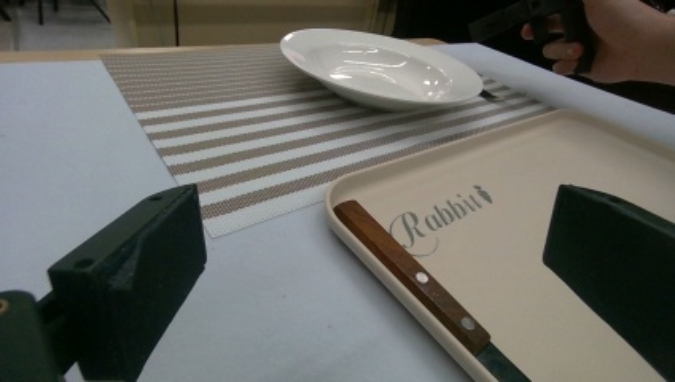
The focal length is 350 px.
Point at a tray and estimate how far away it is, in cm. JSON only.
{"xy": [492, 175], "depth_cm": 27.2}
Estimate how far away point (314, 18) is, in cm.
171.8
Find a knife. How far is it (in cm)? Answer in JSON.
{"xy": [395, 258], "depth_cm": 16.8}
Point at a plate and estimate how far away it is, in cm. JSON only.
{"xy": [387, 74], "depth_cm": 41.7}
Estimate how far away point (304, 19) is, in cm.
169.4
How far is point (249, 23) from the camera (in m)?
1.529
